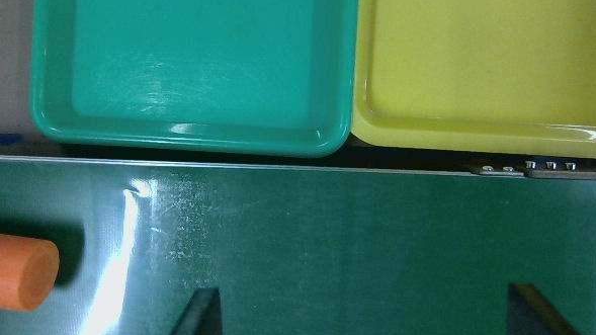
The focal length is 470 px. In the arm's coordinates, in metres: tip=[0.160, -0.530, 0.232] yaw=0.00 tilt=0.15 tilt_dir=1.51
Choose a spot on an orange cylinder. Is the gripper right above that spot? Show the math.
Orange cylinder: pixel (27, 258)
Spot straight below the gripper: (342, 217)
Offset right in the picture: about -0.200 m
Offset up in the picture: about -0.016 m
Picture right, in the arm's axes = (cos(yaw), sin(yaw)) = (cos(0.00), sin(0.00)) = (1.000, 0.000)
Picture up, in the arm's axes = (-sin(yaw), cos(yaw)) = (0.000, 1.000)
Move = offset right * picture right + offset up * picture up = -0.200 * (1.000, 0.000) + (-0.016) * (0.000, 1.000) = (-0.200, -0.016) m
Goal = tip + move = (0.160, -0.530) + (-0.200, -0.016) = (-0.040, -0.546) m
Length of the move = sqrt((-0.200)^2 + (-0.016)^2) = 0.201 m
Lined up (within 0.02 m)? 0.201 >= 0.02, so no
